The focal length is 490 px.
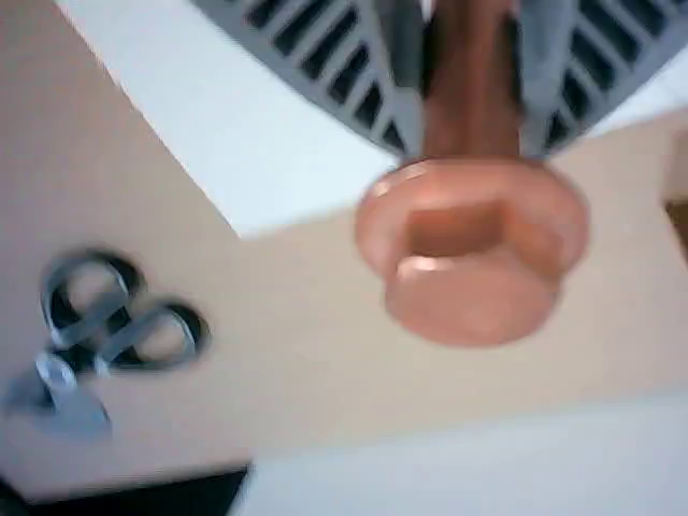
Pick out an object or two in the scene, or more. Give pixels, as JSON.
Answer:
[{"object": "scissors", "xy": [103, 332]}, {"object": "copper bolt", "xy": [473, 248]}]

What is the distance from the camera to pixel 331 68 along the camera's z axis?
0.07 meters
